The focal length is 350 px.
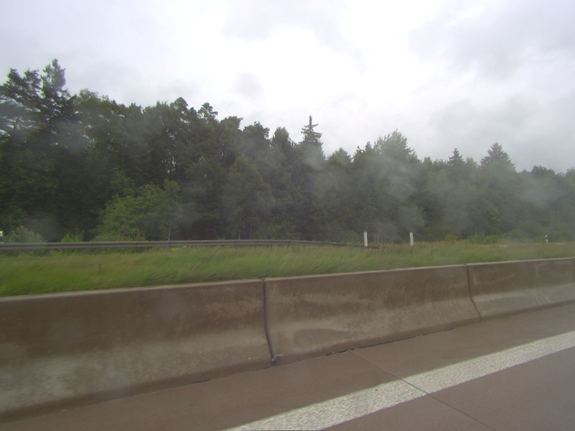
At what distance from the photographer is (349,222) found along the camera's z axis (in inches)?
2315

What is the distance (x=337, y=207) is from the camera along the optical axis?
190 feet

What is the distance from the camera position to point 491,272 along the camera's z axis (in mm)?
5849

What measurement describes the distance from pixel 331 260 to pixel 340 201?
57286 millimetres

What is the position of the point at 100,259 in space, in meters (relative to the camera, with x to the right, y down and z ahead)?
(-2.27, 0.51, 4.32)

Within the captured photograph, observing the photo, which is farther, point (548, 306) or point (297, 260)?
point (548, 306)

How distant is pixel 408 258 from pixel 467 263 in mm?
1108

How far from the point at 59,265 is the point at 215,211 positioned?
44.7 m

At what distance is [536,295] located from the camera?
623 cm

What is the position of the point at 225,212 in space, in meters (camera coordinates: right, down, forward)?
(-8.76, -0.45, 50.15)

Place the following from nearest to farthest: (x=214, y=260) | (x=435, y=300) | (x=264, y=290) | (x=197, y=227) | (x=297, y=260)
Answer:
(x=264, y=290), (x=214, y=260), (x=297, y=260), (x=435, y=300), (x=197, y=227)

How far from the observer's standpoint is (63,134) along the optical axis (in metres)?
44.2

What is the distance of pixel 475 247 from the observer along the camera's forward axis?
7.68m

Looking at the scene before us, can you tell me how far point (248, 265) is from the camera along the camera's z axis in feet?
13.4

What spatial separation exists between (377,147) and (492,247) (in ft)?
184

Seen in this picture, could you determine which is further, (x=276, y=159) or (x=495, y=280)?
(x=276, y=159)

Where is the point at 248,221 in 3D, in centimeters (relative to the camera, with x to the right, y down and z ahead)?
(-566, 78, 5108)

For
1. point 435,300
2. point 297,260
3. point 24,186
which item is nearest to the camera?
point 297,260

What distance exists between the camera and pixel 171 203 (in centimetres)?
4370

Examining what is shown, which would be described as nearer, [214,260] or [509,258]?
[214,260]

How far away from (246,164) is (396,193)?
82.7ft

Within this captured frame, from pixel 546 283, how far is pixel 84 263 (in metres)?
7.79

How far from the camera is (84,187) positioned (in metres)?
47.1
